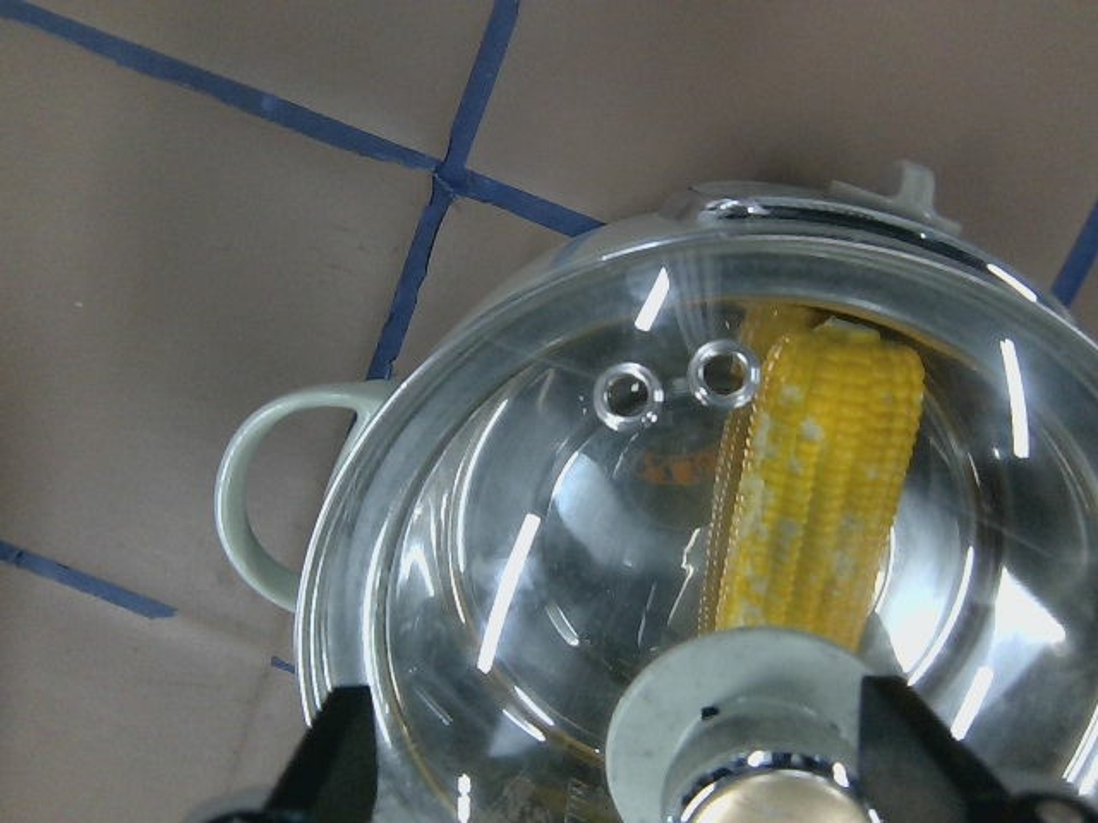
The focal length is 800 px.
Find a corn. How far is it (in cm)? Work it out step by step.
Pixel: (836, 412)
Edges: (743, 465), (897, 506)
Apparent size = sqrt((897 - 743)^2 + (506 - 465)^2) = 159 px
Real size: about 4.7 cm
Depth = focal length * real size / apparent size = 800 * 4.7 / 159 = 23.6 cm
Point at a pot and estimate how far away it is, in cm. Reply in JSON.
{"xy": [505, 561], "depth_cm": 30.3}
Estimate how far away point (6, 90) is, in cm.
32.7
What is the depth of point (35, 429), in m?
0.363
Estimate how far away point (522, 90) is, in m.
0.310
